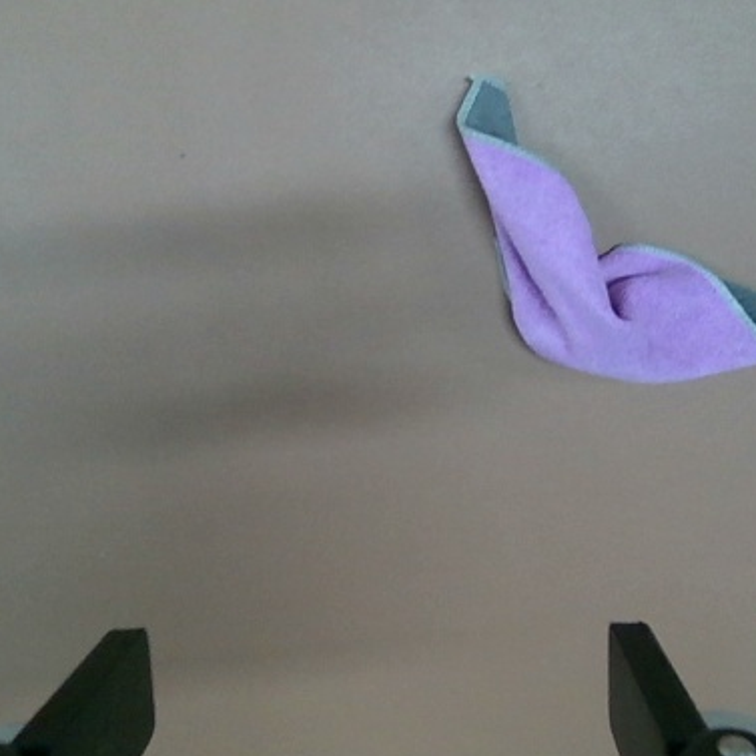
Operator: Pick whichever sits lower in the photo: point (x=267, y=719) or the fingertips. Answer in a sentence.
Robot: Point (x=267, y=719) is lower in the photo.
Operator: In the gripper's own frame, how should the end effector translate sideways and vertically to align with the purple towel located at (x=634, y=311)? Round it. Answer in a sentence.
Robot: Move the gripper 13 centimetres right and 5 centimetres up.
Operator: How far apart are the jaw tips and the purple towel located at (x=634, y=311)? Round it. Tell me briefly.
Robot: 32 centimetres, roughly.
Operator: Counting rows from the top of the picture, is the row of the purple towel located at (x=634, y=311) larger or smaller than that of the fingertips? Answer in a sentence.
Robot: The row number is smaller for the purple towel located at (x=634, y=311).
